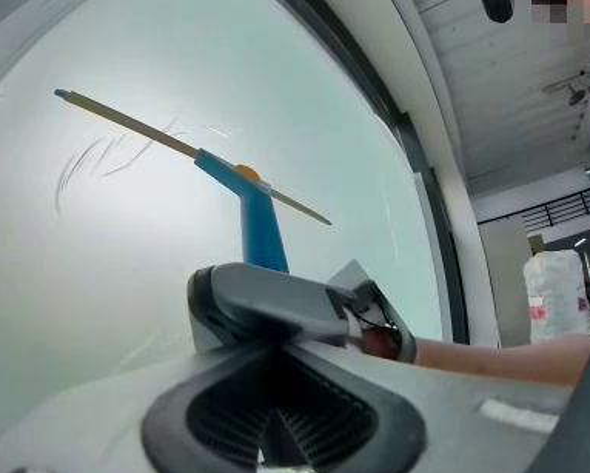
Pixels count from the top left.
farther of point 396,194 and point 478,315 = Point 478,315.
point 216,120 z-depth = 9.3 inches.
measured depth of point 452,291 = 46.9 inches.
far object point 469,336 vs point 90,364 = Point 469,336.
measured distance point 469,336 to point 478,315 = 7.9 inches.
